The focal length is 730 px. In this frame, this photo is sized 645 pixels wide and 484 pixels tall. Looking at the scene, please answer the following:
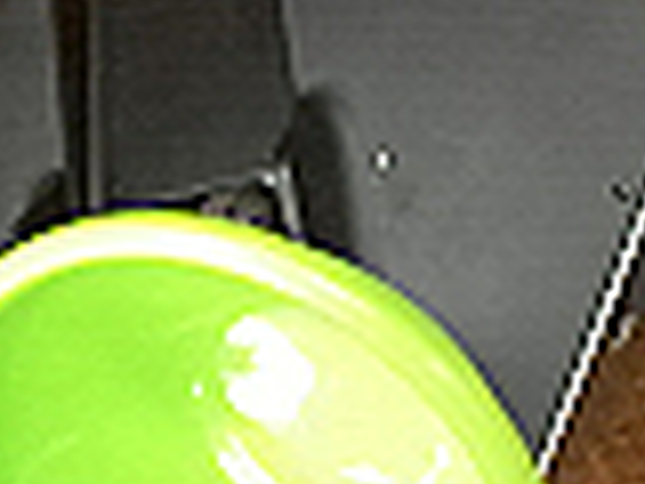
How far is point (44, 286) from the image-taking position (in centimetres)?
14.5

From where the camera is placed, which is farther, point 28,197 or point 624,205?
point 28,197

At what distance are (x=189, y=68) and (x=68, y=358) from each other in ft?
1.328

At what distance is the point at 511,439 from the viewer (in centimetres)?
11.9

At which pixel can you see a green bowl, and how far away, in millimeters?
(237, 455), 160 millimeters

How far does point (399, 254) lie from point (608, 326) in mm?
126

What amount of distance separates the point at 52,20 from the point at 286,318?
499 millimetres

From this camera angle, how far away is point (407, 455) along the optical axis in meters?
0.143

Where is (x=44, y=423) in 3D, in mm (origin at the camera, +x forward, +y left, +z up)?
(151, 55, -36)

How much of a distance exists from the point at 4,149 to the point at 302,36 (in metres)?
0.259

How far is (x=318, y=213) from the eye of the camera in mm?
463

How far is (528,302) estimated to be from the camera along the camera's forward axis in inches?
15.19

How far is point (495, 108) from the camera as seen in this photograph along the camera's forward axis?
408 mm

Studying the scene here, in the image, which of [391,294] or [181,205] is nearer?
[391,294]

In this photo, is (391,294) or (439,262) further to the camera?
(439,262)

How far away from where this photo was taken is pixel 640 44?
0.373m

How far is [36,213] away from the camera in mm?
560

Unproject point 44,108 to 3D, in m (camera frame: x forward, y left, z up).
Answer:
(0.567, 0.203, 0.098)
